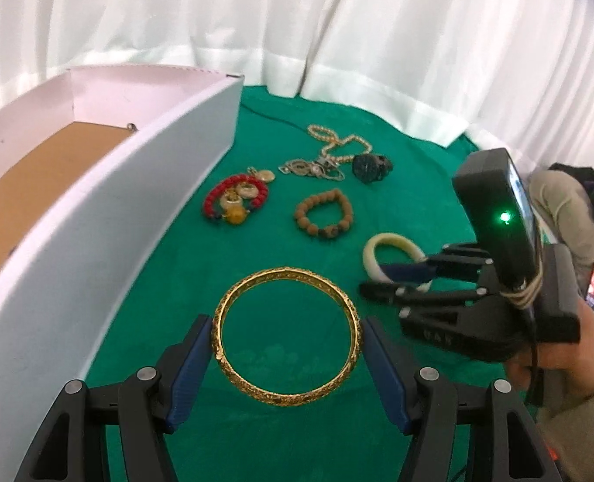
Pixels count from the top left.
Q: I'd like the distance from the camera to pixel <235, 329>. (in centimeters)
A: 18.2cm
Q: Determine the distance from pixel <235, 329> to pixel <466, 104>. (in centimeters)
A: 72.5cm
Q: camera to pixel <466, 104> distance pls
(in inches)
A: 20.6in
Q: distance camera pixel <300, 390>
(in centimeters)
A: 16.3cm
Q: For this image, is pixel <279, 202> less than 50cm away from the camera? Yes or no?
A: Yes
